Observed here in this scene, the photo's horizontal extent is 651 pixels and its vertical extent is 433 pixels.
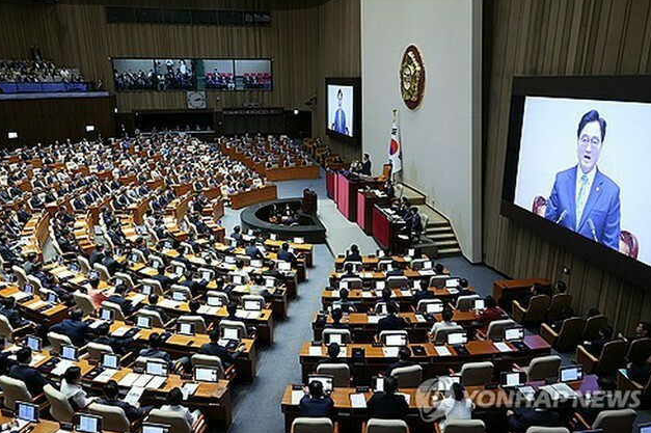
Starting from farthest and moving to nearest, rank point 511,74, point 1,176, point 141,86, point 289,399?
1. point 141,86
2. point 1,176
3. point 511,74
4. point 289,399

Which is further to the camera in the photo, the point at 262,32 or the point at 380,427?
the point at 262,32

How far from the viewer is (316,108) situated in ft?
123

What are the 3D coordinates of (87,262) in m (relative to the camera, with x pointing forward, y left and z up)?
(12.70, 5.72, -1.10)

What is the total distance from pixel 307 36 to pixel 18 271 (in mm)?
29839

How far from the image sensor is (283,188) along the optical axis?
2575 cm

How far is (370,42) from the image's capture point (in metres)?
22.9

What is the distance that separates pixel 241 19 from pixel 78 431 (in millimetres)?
34936

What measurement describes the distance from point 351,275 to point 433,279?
6.02 ft

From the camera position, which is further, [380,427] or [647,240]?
[647,240]

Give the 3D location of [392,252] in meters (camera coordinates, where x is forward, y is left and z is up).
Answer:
(14.91, -1.90, -1.03)

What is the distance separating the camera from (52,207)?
18.5 meters

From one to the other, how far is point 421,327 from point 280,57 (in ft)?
105

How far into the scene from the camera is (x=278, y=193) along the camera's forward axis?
24671 mm

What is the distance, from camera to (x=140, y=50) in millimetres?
35686

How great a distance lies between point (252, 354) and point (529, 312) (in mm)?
5733

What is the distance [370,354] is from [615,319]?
5.08m

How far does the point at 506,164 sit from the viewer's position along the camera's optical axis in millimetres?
13131

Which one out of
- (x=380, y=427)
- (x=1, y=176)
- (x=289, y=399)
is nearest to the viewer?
(x=380, y=427)

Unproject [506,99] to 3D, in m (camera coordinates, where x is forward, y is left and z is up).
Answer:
(13.37, -4.57, 2.97)

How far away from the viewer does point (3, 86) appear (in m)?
28.5

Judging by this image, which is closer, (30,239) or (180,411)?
(180,411)

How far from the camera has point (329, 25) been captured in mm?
33262
